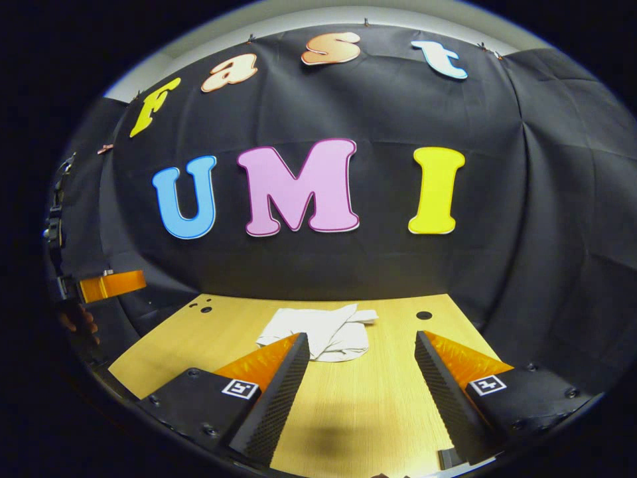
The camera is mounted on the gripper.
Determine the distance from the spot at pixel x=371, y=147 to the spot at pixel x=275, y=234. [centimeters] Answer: 42.7
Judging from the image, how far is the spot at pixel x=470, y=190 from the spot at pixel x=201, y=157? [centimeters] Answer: 92.8
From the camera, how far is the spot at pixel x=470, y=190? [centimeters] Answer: 54.3
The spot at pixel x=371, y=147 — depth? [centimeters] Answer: 56.1
